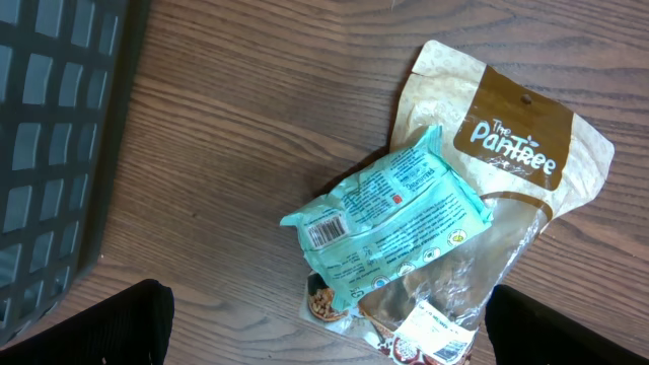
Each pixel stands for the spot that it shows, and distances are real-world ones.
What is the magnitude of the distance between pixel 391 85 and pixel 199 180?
6.76 inches

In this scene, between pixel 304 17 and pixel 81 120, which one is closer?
pixel 81 120

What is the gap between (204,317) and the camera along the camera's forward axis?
0.953ft

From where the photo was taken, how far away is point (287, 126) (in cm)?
25.8

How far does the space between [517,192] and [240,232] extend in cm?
20.7

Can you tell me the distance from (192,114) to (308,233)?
138 mm

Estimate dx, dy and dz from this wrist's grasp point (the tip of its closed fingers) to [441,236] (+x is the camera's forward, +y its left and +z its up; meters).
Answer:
(0.112, -0.074, 0.000)

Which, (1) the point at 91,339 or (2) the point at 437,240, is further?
(2) the point at 437,240

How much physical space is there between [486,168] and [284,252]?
165 mm

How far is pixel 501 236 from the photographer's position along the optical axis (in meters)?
0.211

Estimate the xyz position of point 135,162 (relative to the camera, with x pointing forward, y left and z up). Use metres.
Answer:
(0.277, 0.161, 0.018)

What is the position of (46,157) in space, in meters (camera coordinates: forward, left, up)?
(0.189, 0.162, 0.015)

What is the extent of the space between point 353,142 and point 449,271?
115mm

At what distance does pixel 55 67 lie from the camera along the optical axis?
0.580 ft

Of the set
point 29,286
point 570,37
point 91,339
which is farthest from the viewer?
point 570,37

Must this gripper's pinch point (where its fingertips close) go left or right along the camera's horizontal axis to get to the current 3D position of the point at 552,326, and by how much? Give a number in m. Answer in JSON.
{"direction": "right", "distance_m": 0.049}

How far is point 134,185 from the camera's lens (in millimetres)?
280

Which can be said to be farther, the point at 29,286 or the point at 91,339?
the point at 29,286

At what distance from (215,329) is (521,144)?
0.926 ft

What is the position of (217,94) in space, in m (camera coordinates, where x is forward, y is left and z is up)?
(0.261, 0.086, 0.070)

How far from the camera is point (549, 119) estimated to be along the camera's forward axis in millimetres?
214

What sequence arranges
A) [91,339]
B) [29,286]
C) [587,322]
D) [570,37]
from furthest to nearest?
[587,322] → [570,37] → [29,286] → [91,339]

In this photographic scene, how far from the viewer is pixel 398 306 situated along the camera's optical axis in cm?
22.7

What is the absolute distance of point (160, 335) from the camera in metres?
0.095

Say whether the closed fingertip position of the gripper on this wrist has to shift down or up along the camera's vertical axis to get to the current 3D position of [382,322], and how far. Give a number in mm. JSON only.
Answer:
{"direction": "down", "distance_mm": 64}

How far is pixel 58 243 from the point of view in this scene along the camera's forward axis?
223 mm

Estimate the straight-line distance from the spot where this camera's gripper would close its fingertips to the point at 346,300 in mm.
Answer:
143
